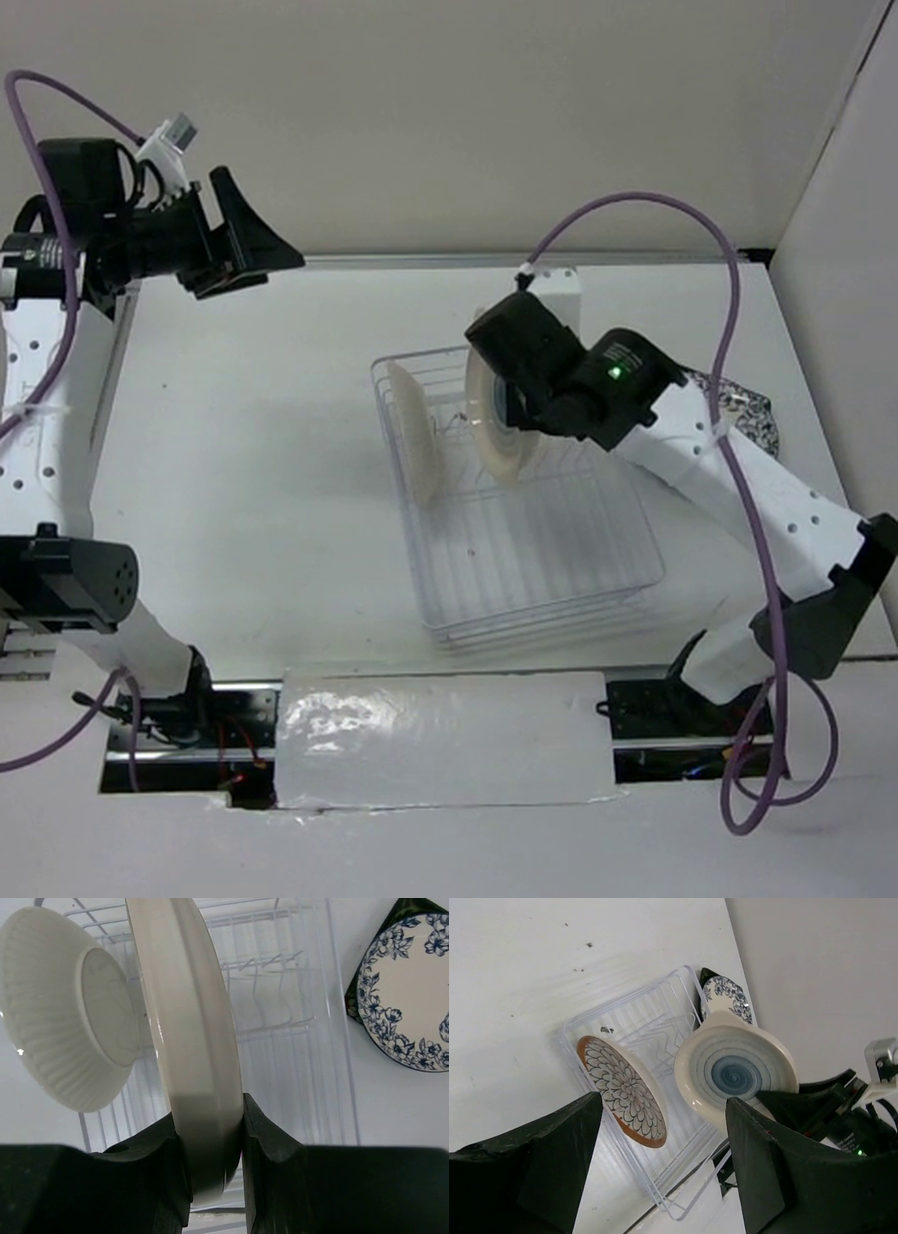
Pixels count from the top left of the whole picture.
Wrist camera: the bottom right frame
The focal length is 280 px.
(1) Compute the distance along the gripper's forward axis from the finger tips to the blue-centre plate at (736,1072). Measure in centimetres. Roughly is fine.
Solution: 17 centimetres
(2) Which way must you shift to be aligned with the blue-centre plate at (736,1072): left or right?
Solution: right
